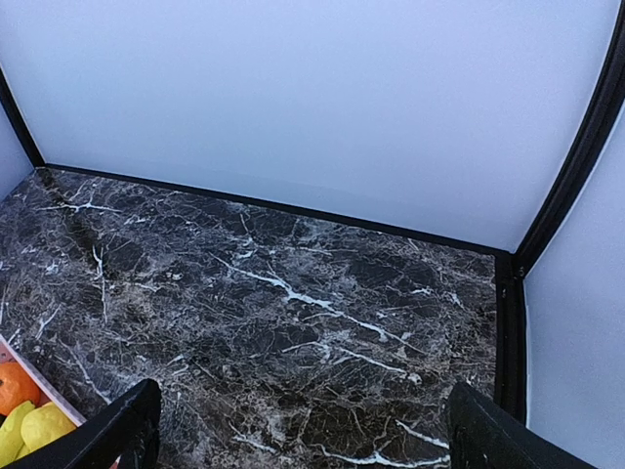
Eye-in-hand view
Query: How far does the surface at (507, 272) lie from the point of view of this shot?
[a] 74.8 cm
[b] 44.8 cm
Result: [b]
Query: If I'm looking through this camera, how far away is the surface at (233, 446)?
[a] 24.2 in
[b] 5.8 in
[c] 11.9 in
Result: [c]
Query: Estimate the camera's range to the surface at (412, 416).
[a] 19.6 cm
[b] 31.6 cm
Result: [b]
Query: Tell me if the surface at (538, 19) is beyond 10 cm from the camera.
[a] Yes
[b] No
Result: [a]
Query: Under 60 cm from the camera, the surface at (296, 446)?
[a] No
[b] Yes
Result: [b]
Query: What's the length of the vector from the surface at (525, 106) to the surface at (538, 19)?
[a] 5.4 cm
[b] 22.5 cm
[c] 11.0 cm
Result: [c]
